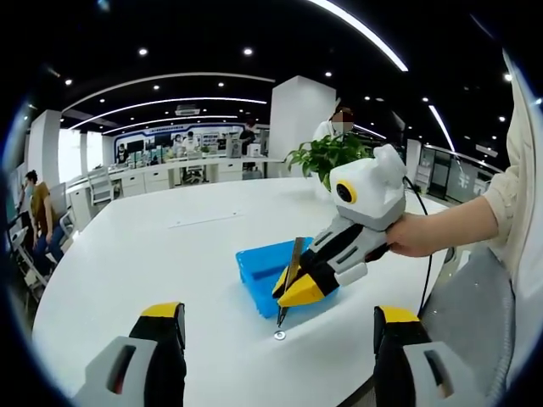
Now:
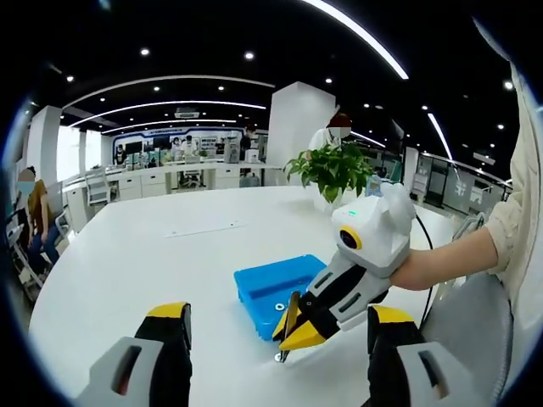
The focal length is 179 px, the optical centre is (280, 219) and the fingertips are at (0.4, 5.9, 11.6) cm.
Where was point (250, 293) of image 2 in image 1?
[252, 274]
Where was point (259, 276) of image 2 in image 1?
[261, 258]
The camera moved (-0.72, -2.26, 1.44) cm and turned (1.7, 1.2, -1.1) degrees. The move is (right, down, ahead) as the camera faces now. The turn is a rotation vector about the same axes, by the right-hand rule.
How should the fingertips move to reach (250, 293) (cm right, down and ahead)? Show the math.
In image 1: (252, 274)
Lens distortion: too large to triangulate
Depth ≈ 30.1 cm
Right of the camera ≈ -5.5 cm
Down from the camera ≈ 13.5 cm
Offset = (right, down, depth) - fingertips = (-5.5, 13.5, 30.1) - (0.4, 5.9, 11.6) = (-5.9, 7.6, 18.5) cm
If I closed now, would that point be between the fingertips? no
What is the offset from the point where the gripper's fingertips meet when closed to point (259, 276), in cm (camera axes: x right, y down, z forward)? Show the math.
In image 1: (261, 258)
Lens distortion: too large to triangulate
Depth ≈ 30.6 cm
Right of the camera ≈ -3.9 cm
Down from the camera ≈ 10.3 cm
Offset = (right, down, depth) - fingertips = (-3.9, 10.3, 30.6) - (0.4, 5.9, 11.6) = (-4.3, 4.4, 19.0) cm
If I closed now, would that point be between the fingertips? no
